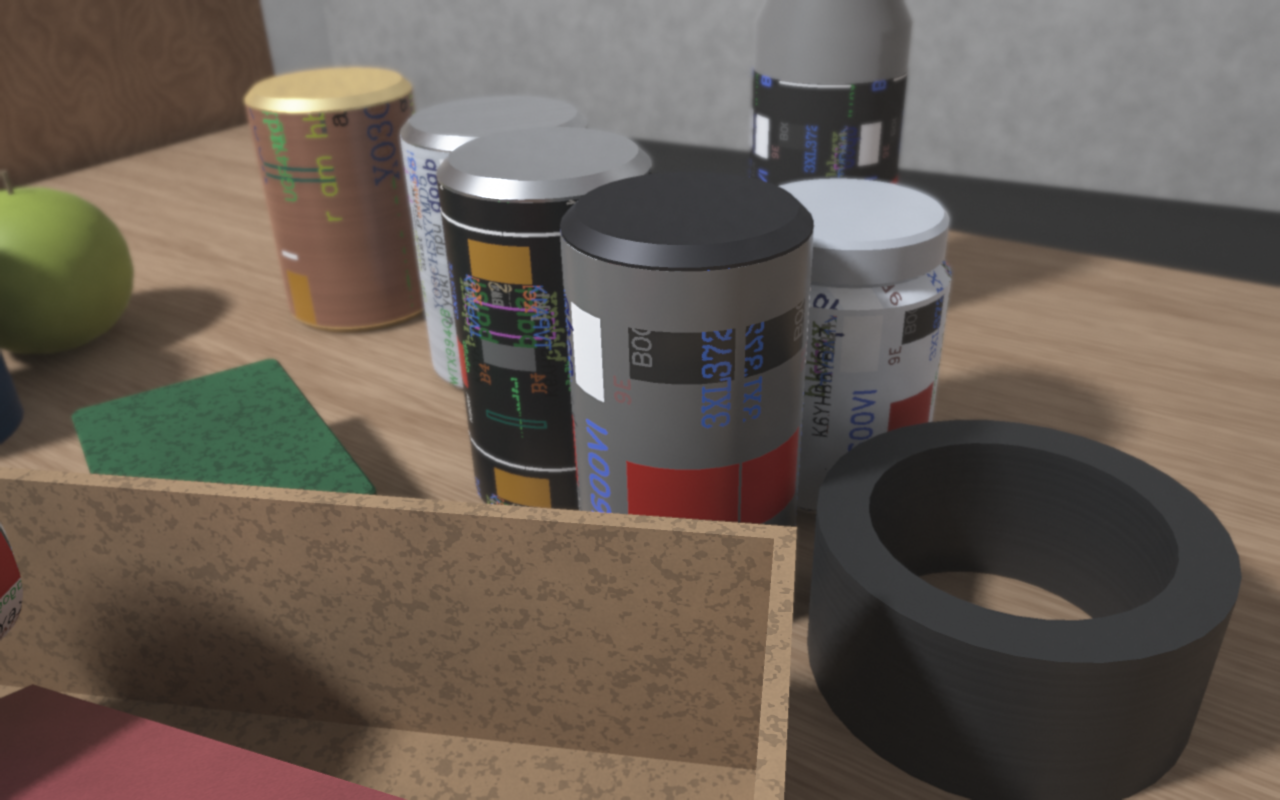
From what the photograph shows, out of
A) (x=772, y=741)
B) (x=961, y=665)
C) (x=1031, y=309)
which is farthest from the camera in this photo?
(x=1031, y=309)

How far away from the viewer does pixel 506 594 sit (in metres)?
0.237

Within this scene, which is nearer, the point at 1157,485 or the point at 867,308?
the point at 1157,485

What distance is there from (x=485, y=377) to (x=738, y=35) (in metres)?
3.113

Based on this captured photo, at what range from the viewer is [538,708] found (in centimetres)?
25.4

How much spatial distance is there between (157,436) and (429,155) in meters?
0.138

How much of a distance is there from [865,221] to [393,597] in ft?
0.585

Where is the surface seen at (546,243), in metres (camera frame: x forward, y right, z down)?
(0.289, -0.027, -0.045)

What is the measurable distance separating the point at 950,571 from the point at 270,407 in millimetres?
235

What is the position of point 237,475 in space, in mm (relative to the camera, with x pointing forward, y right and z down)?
(315, -125, 23)

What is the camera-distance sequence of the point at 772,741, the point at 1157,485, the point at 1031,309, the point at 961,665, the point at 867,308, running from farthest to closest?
the point at 1031,309, the point at 867,308, the point at 1157,485, the point at 961,665, the point at 772,741

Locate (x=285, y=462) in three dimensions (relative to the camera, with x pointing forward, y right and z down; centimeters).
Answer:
(32.1, -11.2, 2.0)

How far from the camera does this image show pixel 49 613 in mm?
266

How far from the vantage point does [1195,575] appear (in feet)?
0.798

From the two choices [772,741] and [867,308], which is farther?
[867,308]

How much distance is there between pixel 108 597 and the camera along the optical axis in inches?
10.20

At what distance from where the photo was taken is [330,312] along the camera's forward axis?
1.563ft

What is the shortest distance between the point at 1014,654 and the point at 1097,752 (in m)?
0.037

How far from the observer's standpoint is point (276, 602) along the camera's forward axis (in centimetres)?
25.0

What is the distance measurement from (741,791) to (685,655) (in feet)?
0.129

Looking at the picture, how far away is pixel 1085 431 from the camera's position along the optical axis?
0.391 m

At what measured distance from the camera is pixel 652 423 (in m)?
0.259

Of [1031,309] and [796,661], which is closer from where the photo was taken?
[796,661]
